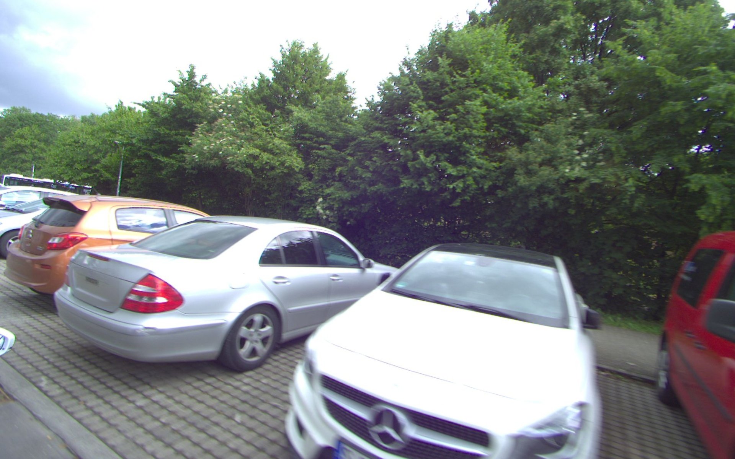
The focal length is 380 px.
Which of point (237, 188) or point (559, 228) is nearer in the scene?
point (559, 228)

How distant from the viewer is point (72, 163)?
20.1 meters

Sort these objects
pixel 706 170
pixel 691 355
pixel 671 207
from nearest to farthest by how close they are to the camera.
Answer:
pixel 691 355, pixel 706 170, pixel 671 207

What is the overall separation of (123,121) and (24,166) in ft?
264

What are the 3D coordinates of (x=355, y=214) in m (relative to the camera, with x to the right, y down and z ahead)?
(-0.43, -0.78, 12.18)

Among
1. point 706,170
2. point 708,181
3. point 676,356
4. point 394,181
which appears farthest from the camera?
point 394,181

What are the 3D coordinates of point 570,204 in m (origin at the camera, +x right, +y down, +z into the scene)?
(4.95, -0.83, 9.28)

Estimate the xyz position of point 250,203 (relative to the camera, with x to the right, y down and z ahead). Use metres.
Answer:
(-5.01, -1.49, 16.01)

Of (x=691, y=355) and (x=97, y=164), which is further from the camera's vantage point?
(x=97, y=164)

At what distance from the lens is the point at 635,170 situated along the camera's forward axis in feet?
27.2

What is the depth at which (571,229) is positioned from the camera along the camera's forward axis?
10455 mm

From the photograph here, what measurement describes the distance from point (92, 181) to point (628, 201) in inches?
955

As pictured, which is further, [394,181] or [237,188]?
[237,188]

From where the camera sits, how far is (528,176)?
9.47m

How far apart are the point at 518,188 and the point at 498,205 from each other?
3.10ft

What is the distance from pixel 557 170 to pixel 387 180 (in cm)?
462

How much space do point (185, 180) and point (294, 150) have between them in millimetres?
5491

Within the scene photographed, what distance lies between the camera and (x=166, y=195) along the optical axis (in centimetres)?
2007

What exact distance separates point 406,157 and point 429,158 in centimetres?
114

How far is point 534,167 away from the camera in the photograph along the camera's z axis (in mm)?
9283

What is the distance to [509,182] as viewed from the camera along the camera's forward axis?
998 centimetres

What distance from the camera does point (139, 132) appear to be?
60.3 ft

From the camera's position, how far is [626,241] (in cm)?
944
